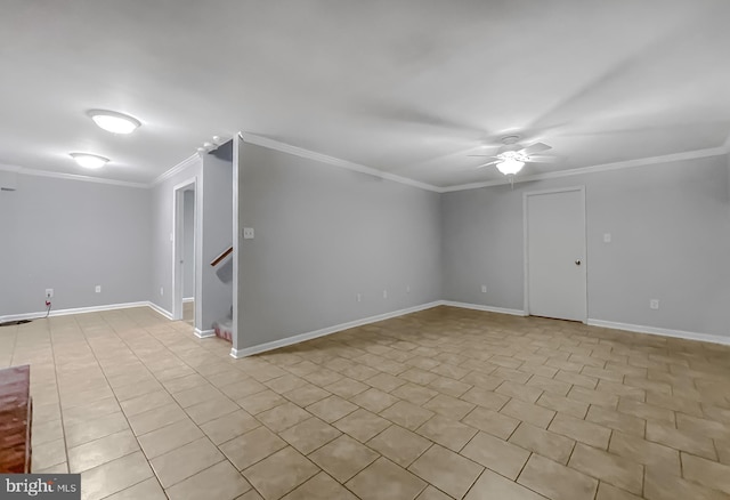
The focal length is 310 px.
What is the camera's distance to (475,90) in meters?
2.39

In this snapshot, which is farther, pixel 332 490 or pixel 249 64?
pixel 249 64

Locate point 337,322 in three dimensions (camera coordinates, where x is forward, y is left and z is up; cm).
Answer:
(430, 39, -101)

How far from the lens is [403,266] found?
17.9 feet

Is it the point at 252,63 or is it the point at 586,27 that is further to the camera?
the point at 252,63

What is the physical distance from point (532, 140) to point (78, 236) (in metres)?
7.23

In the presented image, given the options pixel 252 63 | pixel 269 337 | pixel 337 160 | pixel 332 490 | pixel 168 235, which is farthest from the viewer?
pixel 168 235

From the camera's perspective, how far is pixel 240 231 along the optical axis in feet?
10.9

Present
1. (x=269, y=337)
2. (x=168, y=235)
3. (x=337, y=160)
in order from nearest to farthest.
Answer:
1. (x=269, y=337)
2. (x=337, y=160)
3. (x=168, y=235)

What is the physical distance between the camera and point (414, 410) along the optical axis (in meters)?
2.26

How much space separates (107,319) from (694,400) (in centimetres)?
721

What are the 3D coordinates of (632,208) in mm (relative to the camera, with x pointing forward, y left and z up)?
(4336, -3782, 589)

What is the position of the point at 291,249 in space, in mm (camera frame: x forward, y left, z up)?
(3762, 903, 7)

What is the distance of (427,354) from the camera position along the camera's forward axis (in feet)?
11.2

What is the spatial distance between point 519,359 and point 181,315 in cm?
497

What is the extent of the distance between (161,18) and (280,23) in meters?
0.61

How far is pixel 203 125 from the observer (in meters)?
3.08

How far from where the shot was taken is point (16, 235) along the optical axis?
4.83 m

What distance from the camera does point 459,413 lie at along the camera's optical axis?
2213 millimetres

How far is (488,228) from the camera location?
572cm

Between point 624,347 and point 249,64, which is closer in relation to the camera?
point 249,64

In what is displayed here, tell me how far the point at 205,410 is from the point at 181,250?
3.56 m

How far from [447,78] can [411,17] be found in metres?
0.68
